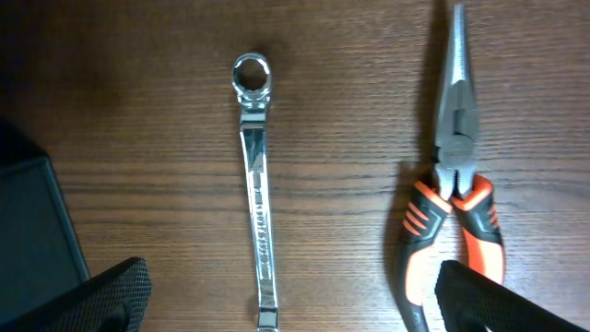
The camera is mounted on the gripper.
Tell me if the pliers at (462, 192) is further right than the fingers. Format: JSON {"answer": true}
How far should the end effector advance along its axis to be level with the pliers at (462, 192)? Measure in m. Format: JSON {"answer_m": 0.049}
